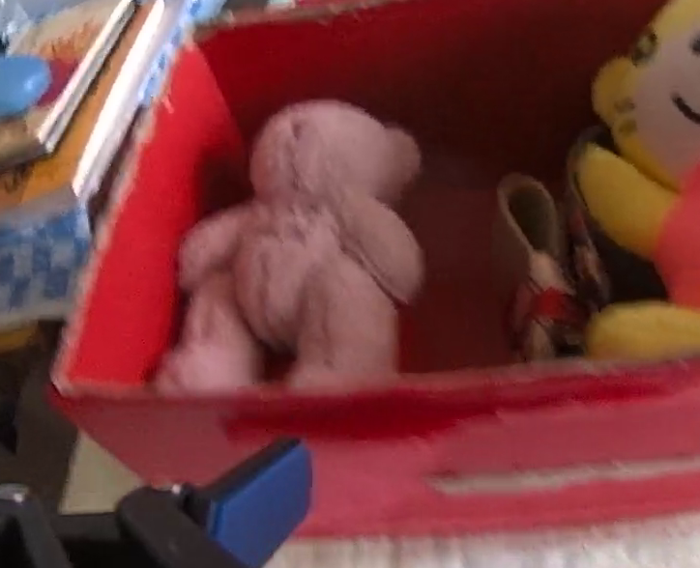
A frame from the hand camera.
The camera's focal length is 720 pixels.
> Checking: how far is the spot at pixel 659,199 from my camera right now?
23.4 centimetres
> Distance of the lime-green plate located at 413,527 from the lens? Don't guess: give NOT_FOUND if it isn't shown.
NOT_FOUND
> From the camera's point of view, is the spot at pixel 249,289 or the spot at pixel 502,176 farther away?
the spot at pixel 502,176
> Locate the mauve plush bear with one point. Don't guess: give NOT_FOUND if it isn't shown.
304,240
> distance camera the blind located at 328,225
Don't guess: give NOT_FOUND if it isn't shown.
NOT_FOUND
